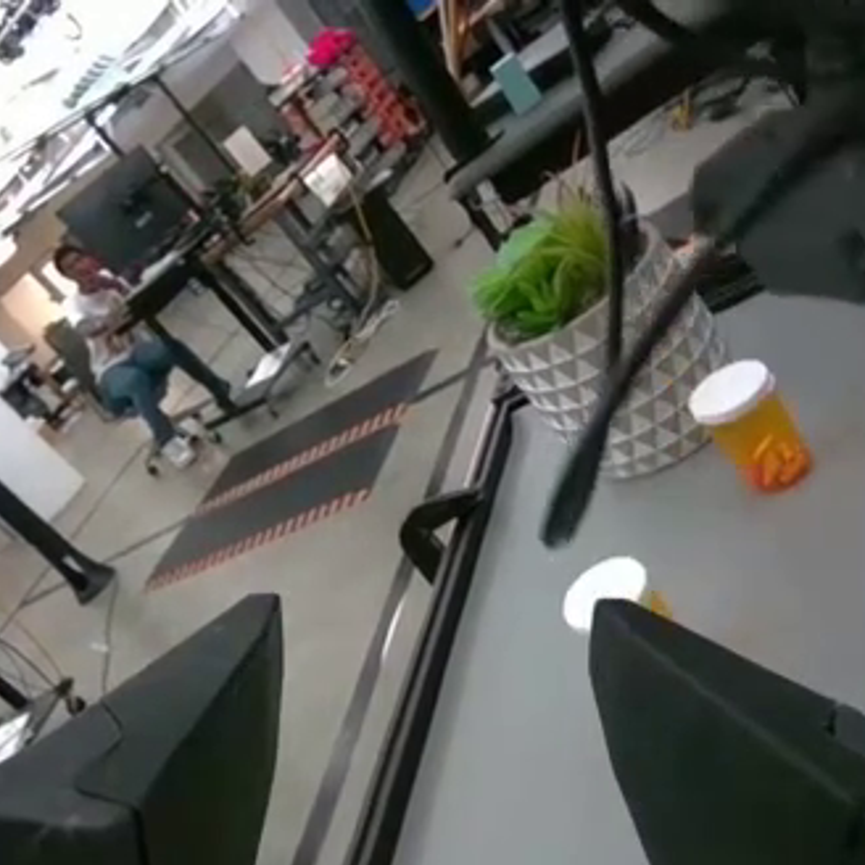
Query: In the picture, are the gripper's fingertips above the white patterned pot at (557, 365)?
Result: no
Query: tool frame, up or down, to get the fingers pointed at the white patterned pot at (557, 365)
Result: down
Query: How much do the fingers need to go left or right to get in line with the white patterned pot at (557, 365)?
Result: 10.9 centimetres right
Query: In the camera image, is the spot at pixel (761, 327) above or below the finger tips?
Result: above
